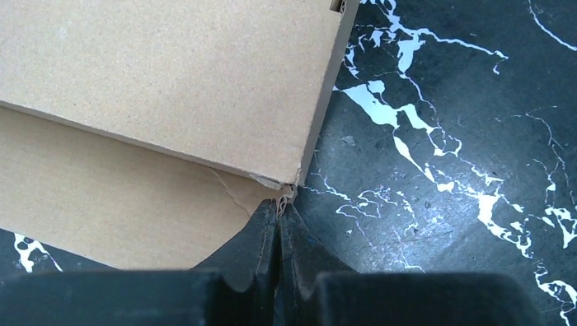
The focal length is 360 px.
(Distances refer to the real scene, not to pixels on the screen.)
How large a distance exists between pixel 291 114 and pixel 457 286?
0.095 m

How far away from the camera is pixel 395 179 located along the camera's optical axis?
6.89 inches

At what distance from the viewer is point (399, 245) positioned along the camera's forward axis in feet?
0.566

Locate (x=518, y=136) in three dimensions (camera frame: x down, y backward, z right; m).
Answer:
(-0.013, -0.171, 0.110)

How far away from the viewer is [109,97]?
127 mm

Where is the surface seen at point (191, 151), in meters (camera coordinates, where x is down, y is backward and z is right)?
(-0.004, -0.122, -0.033)

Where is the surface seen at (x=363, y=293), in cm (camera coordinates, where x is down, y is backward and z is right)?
(1.2, -3.2, 0.7)

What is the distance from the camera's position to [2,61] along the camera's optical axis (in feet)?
0.429

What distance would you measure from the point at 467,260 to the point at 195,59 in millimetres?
151

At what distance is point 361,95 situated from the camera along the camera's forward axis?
0.590 ft

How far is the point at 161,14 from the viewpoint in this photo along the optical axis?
127 millimetres

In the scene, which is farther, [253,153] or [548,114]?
[548,114]

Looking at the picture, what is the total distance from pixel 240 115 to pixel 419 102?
3.88 inches

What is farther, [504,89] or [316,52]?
[504,89]

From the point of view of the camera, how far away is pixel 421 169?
174mm

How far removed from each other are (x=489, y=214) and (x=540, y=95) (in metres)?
0.063

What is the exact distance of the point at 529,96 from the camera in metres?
0.172

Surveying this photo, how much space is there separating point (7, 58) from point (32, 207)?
89mm

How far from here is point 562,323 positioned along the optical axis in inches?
6.43

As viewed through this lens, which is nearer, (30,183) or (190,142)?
(190,142)
